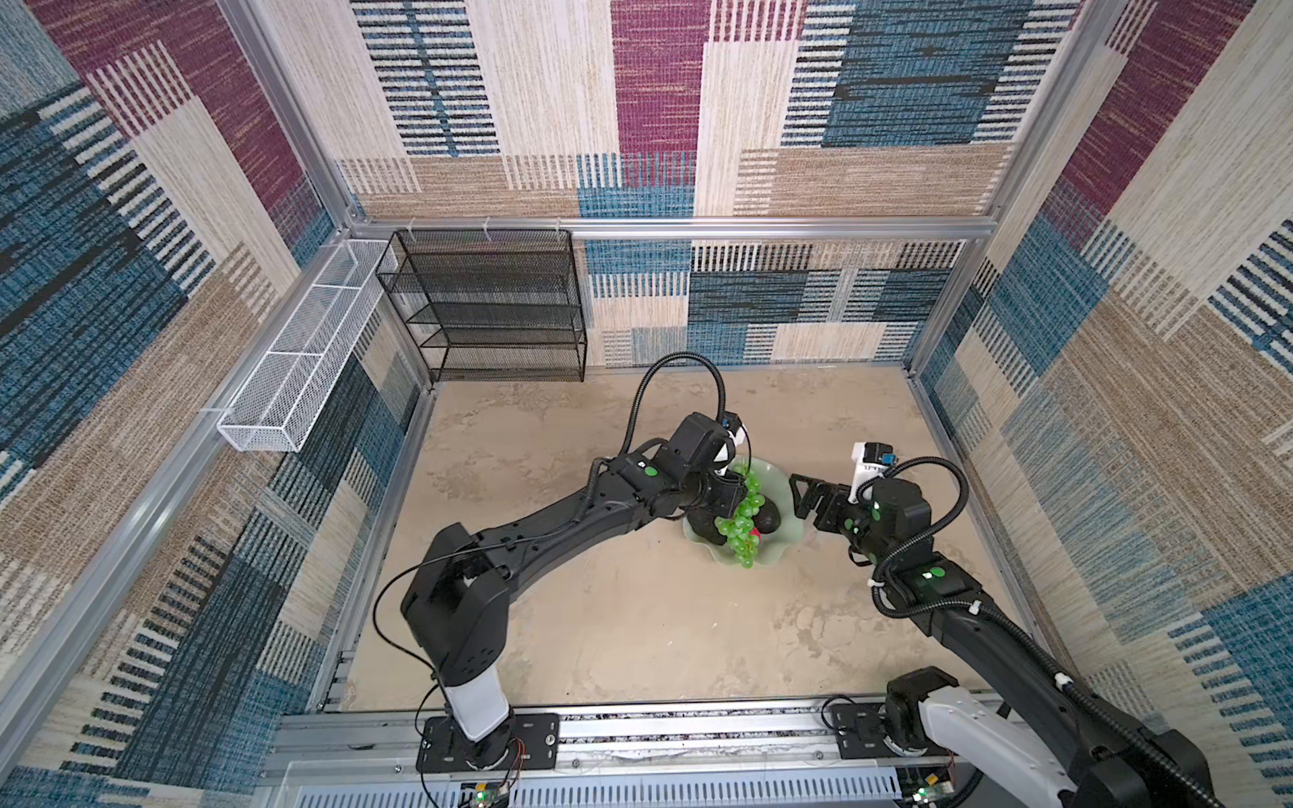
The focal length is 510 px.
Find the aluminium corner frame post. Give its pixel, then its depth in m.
(950, 313), 1.124 m
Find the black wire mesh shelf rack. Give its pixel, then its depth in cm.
(480, 305), 112.3 cm
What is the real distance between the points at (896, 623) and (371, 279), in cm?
105.3
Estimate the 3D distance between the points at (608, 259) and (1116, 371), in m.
0.857
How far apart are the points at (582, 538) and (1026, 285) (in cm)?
89.4
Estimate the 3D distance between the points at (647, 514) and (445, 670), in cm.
25.6
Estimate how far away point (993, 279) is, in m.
0.992
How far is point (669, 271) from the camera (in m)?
1.076
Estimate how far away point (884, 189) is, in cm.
93.7
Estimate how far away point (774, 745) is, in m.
0.747
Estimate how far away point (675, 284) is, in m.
1.101
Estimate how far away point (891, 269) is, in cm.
107.9
